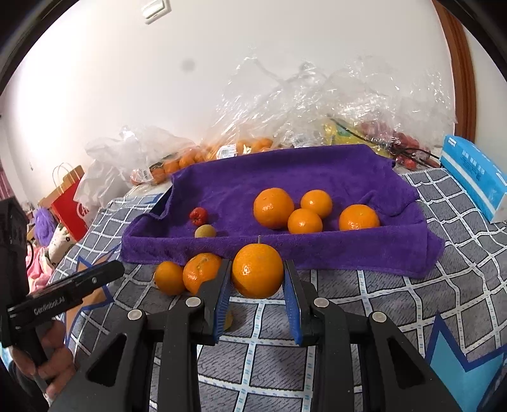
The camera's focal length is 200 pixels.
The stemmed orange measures 2.9 cm across.
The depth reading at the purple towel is 29.9 cm.
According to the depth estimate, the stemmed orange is 10.0 cm from the camera.
